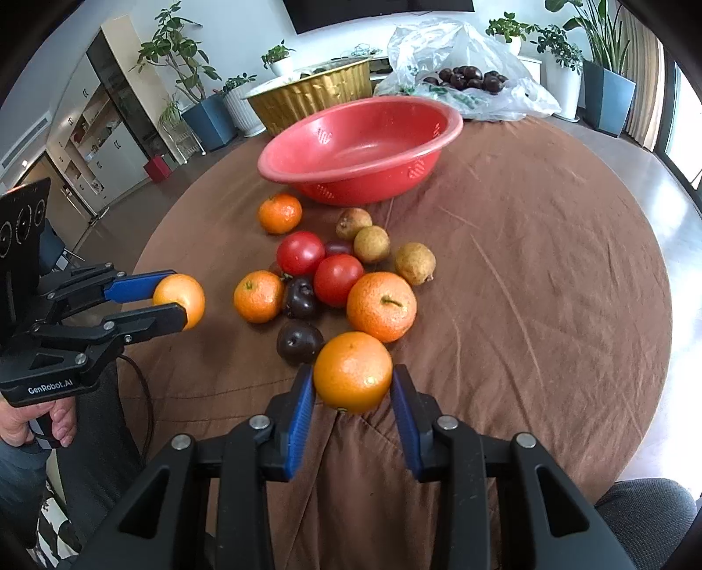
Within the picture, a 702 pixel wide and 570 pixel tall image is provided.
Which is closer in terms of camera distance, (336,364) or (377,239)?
(336,364)

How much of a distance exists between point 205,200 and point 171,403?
300 millimetres

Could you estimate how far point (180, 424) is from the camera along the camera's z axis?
155 millimetres

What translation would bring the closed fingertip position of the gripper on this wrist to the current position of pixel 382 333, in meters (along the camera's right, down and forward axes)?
(0.014, -0.022, 0.009)

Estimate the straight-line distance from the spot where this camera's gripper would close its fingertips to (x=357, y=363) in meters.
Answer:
0.03

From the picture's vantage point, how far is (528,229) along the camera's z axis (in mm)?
173

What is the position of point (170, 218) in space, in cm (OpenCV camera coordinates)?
(-30.0, -14.2, 35.4)

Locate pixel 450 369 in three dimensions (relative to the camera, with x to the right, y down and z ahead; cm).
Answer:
(5.4, 3.5, 13.8)

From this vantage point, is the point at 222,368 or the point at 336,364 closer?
the point at 336,364

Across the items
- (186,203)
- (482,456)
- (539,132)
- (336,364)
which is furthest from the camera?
(186,203)

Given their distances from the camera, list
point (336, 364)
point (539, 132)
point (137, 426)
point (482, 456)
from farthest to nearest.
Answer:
point (539, 132) → point (137, 426) → point (336, 364) → point (482, 456)

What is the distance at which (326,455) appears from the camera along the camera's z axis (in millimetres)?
127

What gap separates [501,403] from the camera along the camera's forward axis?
0.12m

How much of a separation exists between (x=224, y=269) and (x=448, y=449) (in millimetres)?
232

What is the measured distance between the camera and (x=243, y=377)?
0.542 ft

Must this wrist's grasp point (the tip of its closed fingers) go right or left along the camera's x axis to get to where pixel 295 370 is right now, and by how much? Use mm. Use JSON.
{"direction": "left", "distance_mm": 36}

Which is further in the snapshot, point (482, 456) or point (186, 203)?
point (186, 203)

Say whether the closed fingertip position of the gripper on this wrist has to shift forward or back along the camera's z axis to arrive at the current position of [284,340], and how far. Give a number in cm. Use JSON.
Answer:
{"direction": "forward", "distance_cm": 2.2}

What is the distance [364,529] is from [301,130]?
356 mm

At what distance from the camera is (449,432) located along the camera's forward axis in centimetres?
7.4

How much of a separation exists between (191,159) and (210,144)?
0.47 metres

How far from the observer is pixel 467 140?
10.29 inches

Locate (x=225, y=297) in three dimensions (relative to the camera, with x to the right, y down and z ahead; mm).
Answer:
(-107, -6, 210)

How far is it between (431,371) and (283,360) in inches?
3.56

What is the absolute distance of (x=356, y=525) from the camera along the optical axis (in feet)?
0.34

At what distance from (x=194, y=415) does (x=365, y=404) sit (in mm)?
136

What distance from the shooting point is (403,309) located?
13.8 cm
